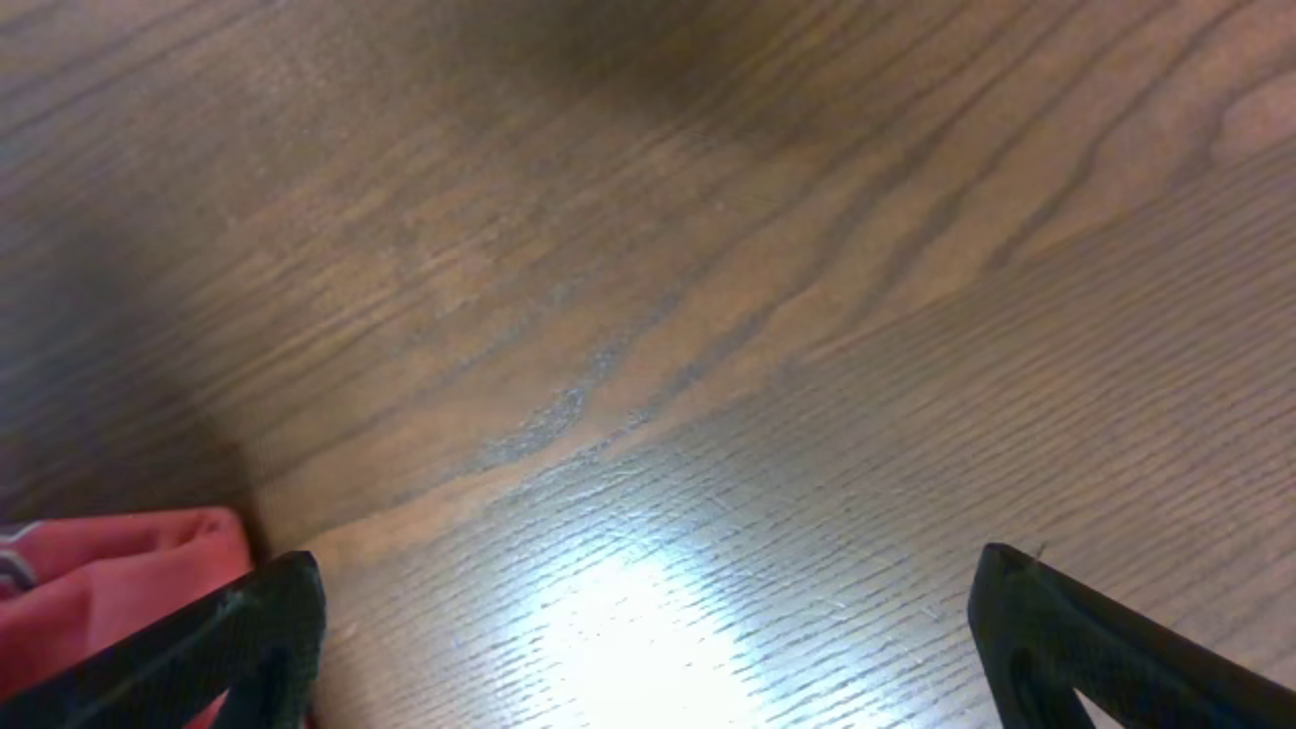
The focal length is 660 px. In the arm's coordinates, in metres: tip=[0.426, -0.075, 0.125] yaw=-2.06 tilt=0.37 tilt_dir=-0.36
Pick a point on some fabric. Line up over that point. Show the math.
Fabric: at (106, 574)
Spot straight below the gripper: (663, 437)
Gap right in the picture ≈ -0.191 m
Gap up in the picture ≈ -0.047 m
Picture right, in the arm's axes = (cos(yaw), sin(yaw)) = (cos(-2.06), sin(-2.06)) = (-0.470, -0.883)
Picture up, in the arm's axes = (-sin(yaw), cos(yaw)) = (0.883, -0.470)
Move = gap right · picture right + gap up · picture up = -0.191 · (-0.470, -0.883) + (-0.047) · (0.883, -0.470) = (0.048, 0.191) m
Target = tip + move = (0.426, -0.075) + (0.048, 0.191) = (0.474, 0.116) m
Distance to move = √(0.048² + 0.191²) = 0.197 m
Lined up before moving (within 0.02 m)? 0.197 ≥ 0.02, so no
